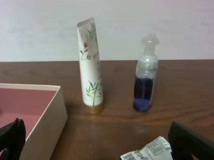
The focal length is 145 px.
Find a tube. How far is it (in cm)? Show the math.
Position in the image: (91, 66)
Opposite edges: (79, 66), (99, 65)
Span in the image = sqrt((99 - 79)^2 + (66 - 65)^2) = 20 px
Actual span: about 4.1 cm
Depth = focal length * actual span / span in the image = 145 * 4.1 / 20 = 29.7 cm
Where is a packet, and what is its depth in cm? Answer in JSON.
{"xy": [147, 150], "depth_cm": 22.4}
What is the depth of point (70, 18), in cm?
54.7
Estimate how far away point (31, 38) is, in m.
0.608
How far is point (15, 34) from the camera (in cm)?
60.8
